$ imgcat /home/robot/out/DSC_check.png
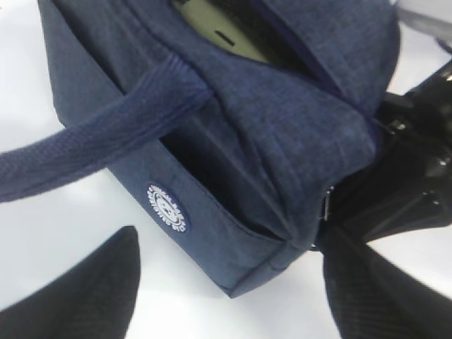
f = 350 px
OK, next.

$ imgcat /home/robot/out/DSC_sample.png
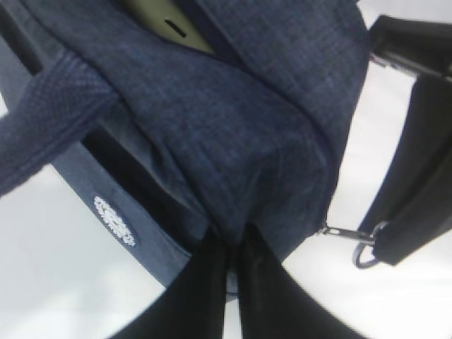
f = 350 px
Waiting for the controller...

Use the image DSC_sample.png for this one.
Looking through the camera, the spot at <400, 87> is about 12.4 inches away.
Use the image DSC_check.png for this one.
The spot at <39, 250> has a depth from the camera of 9.1 inches.
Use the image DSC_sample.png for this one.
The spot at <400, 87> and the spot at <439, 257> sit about 5.9 inches from each other.
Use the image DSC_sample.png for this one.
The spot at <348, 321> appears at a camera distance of 8.7 inches.
